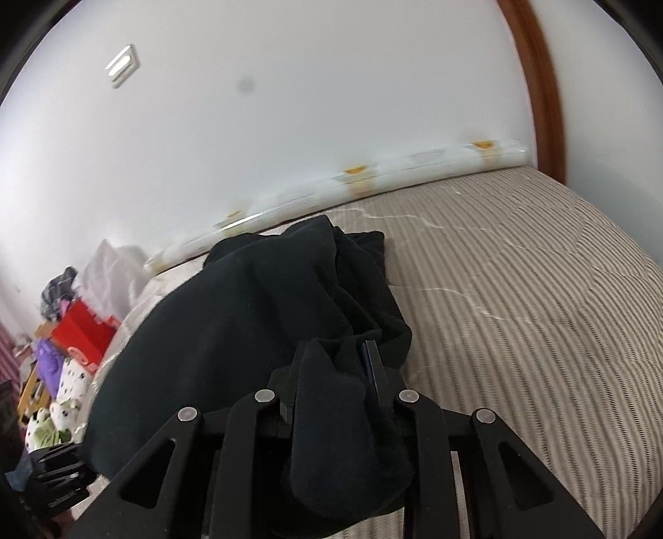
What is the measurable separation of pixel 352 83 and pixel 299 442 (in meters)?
0.470

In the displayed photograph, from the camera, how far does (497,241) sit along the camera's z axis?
0.251 m

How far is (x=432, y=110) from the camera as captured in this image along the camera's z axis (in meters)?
0.354

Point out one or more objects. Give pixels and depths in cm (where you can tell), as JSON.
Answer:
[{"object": "black garment", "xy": [249, 328]}, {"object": "red box", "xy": [83, 332]}, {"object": "long padded bumper", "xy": [373, 183], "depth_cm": 40.0}, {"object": "bed cover", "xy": [518, 315], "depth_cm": 17.5}]

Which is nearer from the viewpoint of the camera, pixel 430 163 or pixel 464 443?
pixel 464 443

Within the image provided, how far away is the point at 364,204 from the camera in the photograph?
0.427 m

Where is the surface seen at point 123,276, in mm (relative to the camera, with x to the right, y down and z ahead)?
(-585, -7, 529)

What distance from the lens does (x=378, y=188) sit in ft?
1.339

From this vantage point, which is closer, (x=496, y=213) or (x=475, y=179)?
(x=496, y=213)

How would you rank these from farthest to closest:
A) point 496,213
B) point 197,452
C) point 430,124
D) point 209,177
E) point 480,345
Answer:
point 209,177, point 430,124, point 496,213, point 480,345, point 197,452

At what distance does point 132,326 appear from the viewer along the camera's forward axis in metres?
0.412

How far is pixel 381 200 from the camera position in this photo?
41.6 cm

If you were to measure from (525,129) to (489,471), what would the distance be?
22.85 inches

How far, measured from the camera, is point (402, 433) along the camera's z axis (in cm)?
6.6

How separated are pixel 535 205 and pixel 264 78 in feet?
1.584

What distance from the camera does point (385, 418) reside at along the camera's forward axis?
71mm

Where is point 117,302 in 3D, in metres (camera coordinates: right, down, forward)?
(-0.608, 0.064, 0.522)

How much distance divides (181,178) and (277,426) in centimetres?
55.5
